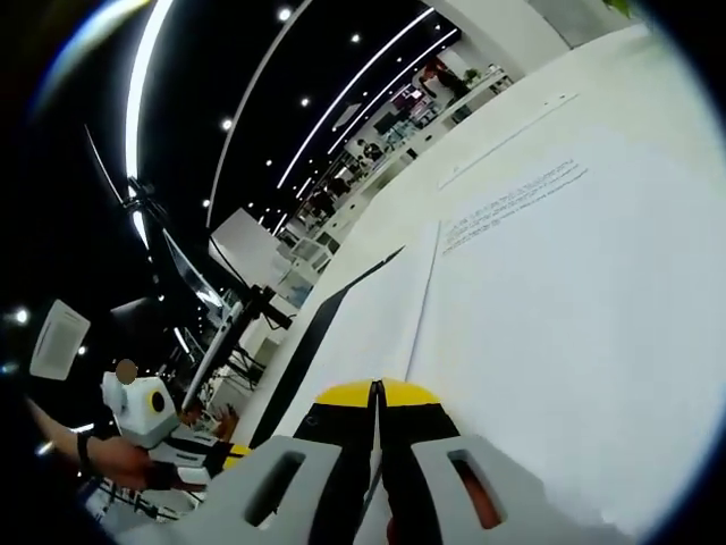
What is the distance between the camera and pixel (237, 102) in centimetres?
Answer: Roughly 208.2 cm
Is pixel (464, 323) or is pixel (464, 134) the farther one from the camera?
Answer: Pixel (464, 134)
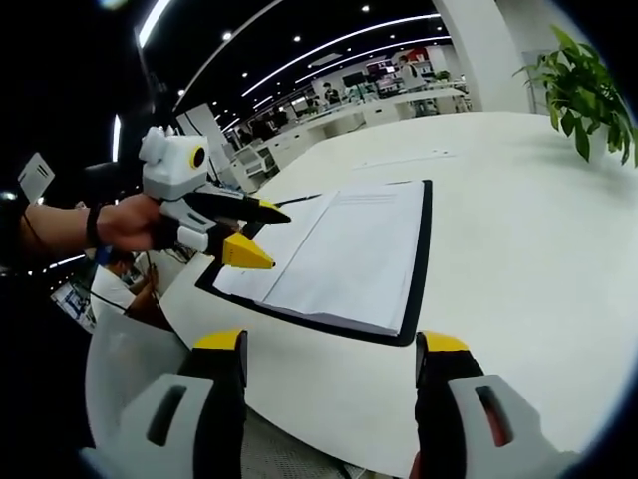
What is the distance between the camera and pixel (272, 218) in centimetres?
Answer: Roughly 27.8 cm
Is pixel (449, 106) or is pixel (376, 239) the farther one from the camera?
Answer: Pixel (449, 106)
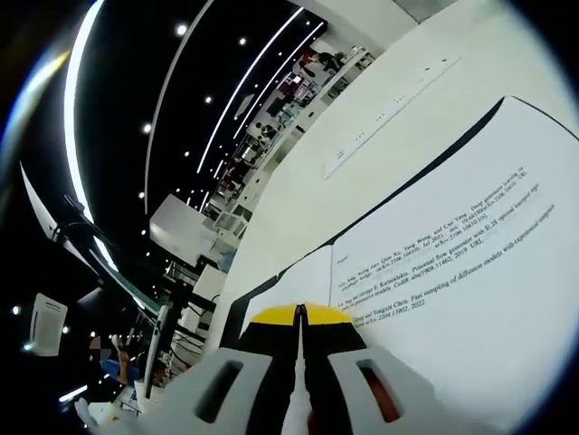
What is the distance between the camera and pixel (399, 162) in centimetres?
Answer: Roughly 16.4 cm
Is pixel (442, 315) or is pixel (374, 239) the farther one from the camera?
Answer: Pixel (374, 239)
